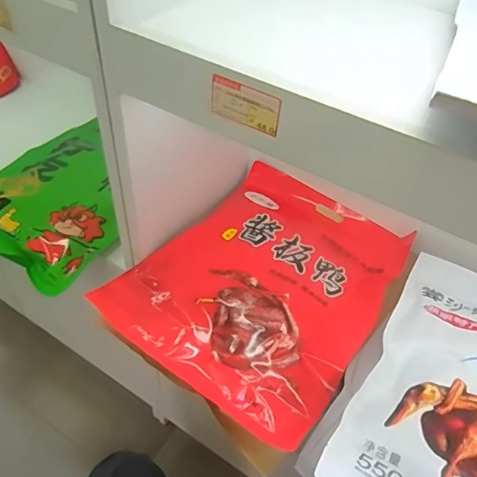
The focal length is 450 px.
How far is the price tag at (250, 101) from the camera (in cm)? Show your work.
Endpoints: (211, 91), (279, 118)
Real size: about 6.6 cm
Apparent size = sqrt((279 - 211)^2 + (118 - 91)^2) = 73 px
Depth = focal length * real size / apparent size = 450 * 6.6 / 73 = 40.7 cm
